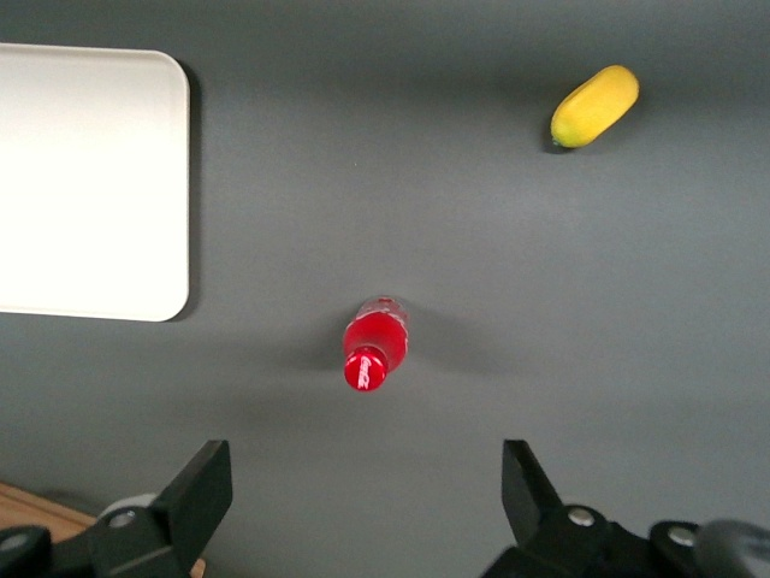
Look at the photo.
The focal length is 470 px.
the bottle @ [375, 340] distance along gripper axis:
0.18 m.
